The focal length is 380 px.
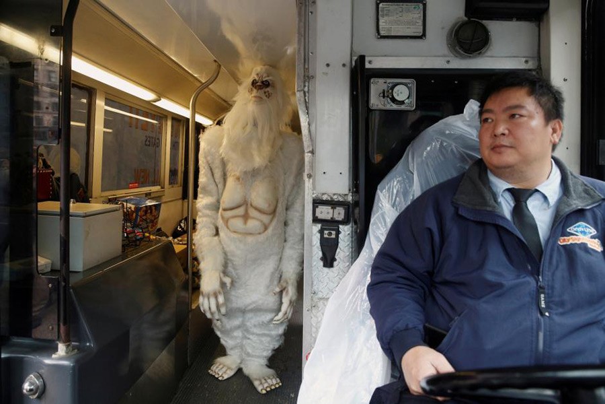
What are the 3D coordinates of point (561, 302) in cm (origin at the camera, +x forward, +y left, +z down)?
(116, -79, 31)

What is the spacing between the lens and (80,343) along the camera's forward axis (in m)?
1.69

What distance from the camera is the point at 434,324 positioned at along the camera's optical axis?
52.9 inches

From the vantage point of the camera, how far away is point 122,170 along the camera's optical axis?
4.41m

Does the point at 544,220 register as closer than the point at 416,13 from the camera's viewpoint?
Yes

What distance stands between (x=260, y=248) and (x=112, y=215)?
3.34 feet

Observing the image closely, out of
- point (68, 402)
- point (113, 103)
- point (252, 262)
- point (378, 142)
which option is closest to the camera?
point (68, 402)

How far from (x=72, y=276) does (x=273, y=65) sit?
2042 millimetres

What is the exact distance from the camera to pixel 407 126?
201 cm

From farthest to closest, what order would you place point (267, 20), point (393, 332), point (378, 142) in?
1. point (267, 20)
2. point (378, 142)
3. point (393, 332)

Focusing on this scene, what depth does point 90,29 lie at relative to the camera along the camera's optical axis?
8.60 ft

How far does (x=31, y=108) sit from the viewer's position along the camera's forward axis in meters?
1.58

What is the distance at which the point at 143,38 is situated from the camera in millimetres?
2854

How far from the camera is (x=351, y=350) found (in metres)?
1.47

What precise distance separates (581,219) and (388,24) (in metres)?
1.18

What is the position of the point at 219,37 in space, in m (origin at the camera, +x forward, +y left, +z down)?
(2.59, 0.57, -1.12)

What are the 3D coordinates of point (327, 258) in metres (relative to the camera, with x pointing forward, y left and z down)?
(1.81, -0.12, 0.27)

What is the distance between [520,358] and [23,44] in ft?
7.10

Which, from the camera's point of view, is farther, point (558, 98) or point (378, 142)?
point (378, 142)

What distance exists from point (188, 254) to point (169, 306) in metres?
0.63

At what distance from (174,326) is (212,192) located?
3.26 ft

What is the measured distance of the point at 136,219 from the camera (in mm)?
3199
